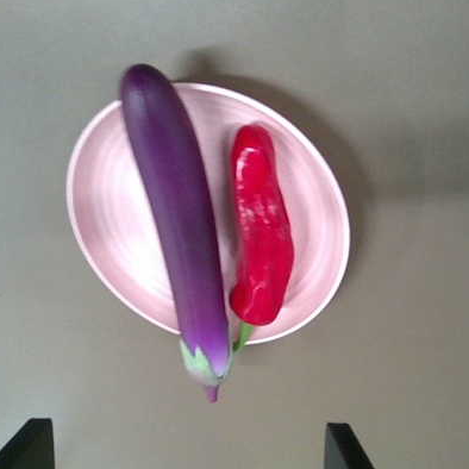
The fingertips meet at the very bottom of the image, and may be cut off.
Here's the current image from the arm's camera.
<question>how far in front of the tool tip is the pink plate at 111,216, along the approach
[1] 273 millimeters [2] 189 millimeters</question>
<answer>[2] 189 millimeters</answer>
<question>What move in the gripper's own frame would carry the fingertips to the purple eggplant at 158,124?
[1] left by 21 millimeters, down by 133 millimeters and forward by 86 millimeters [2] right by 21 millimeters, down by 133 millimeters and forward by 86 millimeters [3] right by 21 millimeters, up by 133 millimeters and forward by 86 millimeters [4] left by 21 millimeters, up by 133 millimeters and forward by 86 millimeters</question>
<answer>[4] left by 21 millimeters, up by 133 millimeters and forward by 86 millimeters</answer>
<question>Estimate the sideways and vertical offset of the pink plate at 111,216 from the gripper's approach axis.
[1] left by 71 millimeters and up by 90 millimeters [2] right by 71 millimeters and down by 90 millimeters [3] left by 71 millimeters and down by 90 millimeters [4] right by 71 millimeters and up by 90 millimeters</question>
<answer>[1] left by 71 millimeters and up by 90 millimeters</answer>
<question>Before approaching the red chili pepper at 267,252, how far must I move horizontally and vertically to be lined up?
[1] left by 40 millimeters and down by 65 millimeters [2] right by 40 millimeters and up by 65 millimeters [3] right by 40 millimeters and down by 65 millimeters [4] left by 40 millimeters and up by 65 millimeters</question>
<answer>[2] right by 40 millimeters and up by 65 millimeters</answer>
